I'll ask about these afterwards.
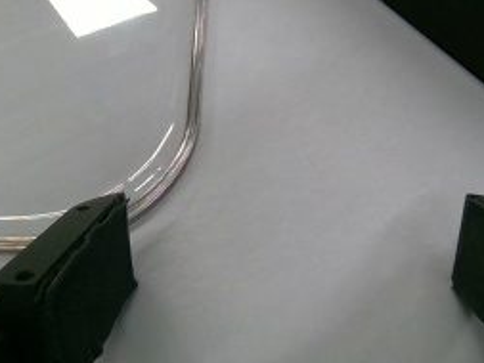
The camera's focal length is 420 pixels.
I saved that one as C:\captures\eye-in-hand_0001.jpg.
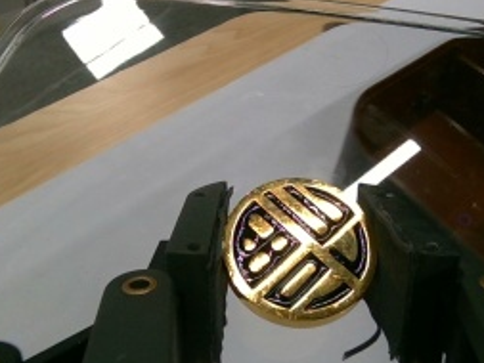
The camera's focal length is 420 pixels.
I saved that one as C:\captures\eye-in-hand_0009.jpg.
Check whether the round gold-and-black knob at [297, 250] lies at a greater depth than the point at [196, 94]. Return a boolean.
False
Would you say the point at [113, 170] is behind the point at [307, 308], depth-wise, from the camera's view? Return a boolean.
True
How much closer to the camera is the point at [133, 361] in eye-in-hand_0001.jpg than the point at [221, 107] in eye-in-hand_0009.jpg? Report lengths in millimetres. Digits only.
237
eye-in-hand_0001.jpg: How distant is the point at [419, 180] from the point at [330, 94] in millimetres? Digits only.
40
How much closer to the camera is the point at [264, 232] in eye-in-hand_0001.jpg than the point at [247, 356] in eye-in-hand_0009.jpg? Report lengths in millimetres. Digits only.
116
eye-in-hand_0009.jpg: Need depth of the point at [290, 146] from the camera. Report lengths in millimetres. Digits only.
311
